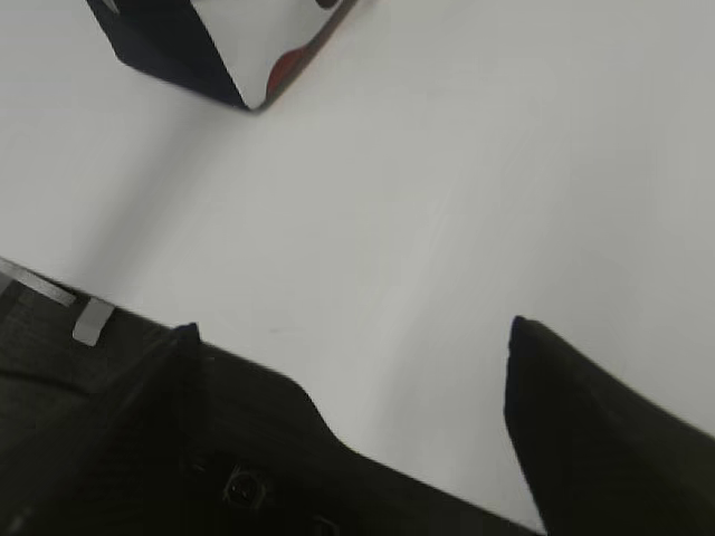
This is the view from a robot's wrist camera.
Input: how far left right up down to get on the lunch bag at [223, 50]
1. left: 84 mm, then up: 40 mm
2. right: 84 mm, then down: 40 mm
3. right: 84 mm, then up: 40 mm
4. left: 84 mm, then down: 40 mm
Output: 1.
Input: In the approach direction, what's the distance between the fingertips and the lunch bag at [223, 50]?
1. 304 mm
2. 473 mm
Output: 1.
